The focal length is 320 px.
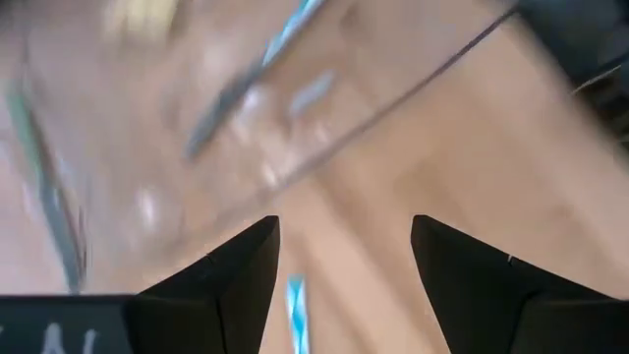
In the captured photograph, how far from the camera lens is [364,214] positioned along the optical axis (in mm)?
247

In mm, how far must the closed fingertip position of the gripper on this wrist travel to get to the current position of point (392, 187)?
142

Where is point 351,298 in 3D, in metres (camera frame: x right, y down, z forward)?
(0.027, 0.092, 0.248)

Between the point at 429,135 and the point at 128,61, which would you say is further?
the point at 128,61

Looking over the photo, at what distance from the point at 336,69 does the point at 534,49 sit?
141mm

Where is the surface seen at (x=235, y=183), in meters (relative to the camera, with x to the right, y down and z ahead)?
(-0.070, 0.003, 0.272)

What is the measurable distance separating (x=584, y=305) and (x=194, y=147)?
0.924 ft

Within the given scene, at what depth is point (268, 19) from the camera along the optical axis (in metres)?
0.266

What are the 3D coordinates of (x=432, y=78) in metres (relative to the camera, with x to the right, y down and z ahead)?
(0.087, -0.076, 0.237)

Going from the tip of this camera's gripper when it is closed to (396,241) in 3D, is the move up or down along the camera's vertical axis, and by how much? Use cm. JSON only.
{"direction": "down", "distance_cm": 2.7}

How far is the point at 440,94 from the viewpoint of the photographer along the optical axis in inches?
9.28

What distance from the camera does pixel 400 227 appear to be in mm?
241

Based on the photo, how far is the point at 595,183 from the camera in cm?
21.3

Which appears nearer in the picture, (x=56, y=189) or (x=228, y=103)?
(x=228, y=103)

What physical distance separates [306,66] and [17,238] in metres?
0.344

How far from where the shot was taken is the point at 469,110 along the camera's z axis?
9.10 inches

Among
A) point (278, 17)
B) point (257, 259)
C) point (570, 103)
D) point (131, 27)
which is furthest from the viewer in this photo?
point (131, 27)

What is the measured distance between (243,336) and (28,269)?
378 mm

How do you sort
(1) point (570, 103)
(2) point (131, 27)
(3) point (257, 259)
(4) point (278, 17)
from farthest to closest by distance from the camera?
(2) point (131, 27)
(4) point (278, 17)
(1) point (570, 103)
(3) point (257, 259)

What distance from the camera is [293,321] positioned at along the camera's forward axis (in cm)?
25.8

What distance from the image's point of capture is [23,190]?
32.4 centimetres

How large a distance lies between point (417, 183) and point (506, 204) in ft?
0.206

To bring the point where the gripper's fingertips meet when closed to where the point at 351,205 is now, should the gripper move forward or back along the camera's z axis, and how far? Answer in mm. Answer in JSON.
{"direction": "forward", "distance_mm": 140}

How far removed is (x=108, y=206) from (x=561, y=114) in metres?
0.384

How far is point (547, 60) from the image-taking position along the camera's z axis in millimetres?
220

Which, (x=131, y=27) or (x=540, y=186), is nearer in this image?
(x=540, y=186)

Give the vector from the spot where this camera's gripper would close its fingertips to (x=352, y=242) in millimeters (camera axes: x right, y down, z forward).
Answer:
(17, 29, 139)
